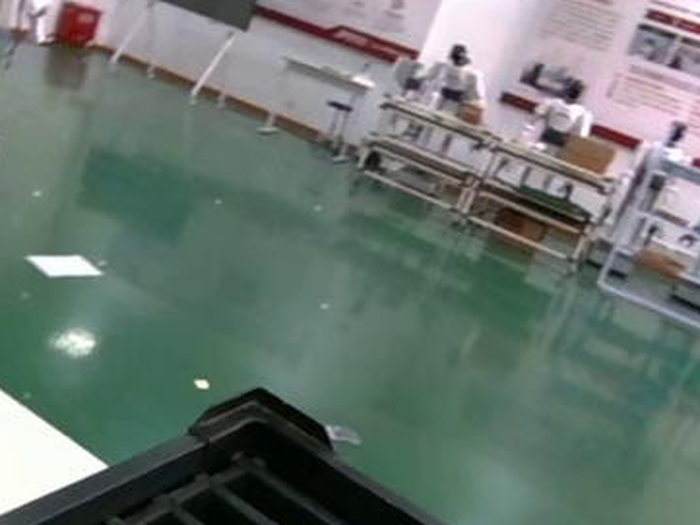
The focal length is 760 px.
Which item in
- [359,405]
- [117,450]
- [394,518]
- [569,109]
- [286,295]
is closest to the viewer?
[394,518]

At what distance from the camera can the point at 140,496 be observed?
429 mm

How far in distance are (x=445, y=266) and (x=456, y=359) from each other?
1.78 metres

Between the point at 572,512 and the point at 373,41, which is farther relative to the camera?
the point at 373,41

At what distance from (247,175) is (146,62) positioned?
360.5 centimetres

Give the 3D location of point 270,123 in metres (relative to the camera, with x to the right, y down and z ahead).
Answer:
(-0.864, -1.500, 8.185)

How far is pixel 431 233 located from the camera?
6.35 metres

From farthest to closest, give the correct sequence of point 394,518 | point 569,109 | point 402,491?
point 569,109
point 402,491
point 394,518

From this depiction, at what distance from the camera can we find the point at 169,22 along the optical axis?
27.853ft

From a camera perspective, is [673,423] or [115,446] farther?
[673,423]

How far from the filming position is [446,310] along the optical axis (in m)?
4.42

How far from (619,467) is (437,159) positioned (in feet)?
13.91

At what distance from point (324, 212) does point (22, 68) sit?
316.8cm

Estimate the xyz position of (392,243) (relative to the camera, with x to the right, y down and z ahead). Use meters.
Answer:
(0.294, -0.136, 5.495)

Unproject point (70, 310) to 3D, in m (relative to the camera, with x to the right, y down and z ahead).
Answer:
(-0.987, 0.171, 2.604)

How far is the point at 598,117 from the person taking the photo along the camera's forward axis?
713.5cm

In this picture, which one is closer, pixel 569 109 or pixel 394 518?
pixel 394 518

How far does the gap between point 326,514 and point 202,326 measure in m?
2.49

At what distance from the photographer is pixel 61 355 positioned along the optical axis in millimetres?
2286

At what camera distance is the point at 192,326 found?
9.443 feet

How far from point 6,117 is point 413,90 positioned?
3.77m

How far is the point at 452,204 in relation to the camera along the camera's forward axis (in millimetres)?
7160

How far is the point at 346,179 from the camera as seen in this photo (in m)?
7.14
